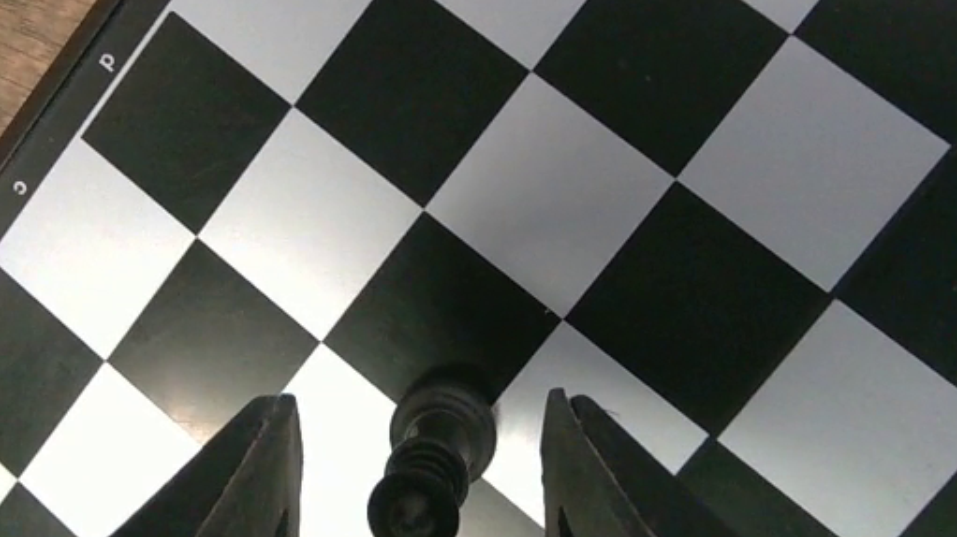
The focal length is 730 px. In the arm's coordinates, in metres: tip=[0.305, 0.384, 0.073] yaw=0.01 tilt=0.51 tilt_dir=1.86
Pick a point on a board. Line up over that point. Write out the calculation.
Board: at (568, 58)
Spot straight below the gripper: (446, 388)
Gap right in the image ~ 0.021 m
Gap up in the image ~ 0.058 m
Image right, in the arm's axes = (cos(yaw), sin(yaw)) = (cos(0.01), sin(0.01)) = (1.000, 0.010)
Image up, in the arm's axes = (-sin(yaw), cos(yaw)) = (-0.010, 1.000)
Move = gap right * image right + gap up * image up = 0.021 * (1.000, 0.010) + 0.058 * (-0.010, 1.000) = (0.020, 0.058) m
Target = tip + move = (0.305, 0.384) + (0.020, 0.058) = (0.325, 0.442) m
Distance to move = sqrt(0.020**2 + 0.058**2) = 0.061 m
Lined up already (within 0.02 m)? 0.061 >= 0.02, so no
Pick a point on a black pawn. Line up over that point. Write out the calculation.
Black pawn: at (442, 423)
Spot straight below the gripper: (446, 388)
Gap right in the image ~ 0.000 m
Gap up in the image ~ -0.004 m
Image right, in the arm's axes = (cos(yaw), sin(yaw)) = (cos(0.01), sin(0.01)) = (1.000, 0.010)
Image up, in the arm's axes = (-sin(yaw), cos(yaw)) = (-0.010, 1.000)
Move = gap right * image right + gap up * image up = 0.000 * (1.000, 0.010) + (-0.004) * (-0.010, 1.000) = (0.000, -0.004) m
Target = tip + move = (0.305, 0.384) + (0.000, -0.004) = (0.305, 0.380) m
Distance to move = sqrt(0.000**2 + (-0.004)**2) = 0.004 m
Lined up already (within 0.02 m)? 0.004 < 0.02, so yes
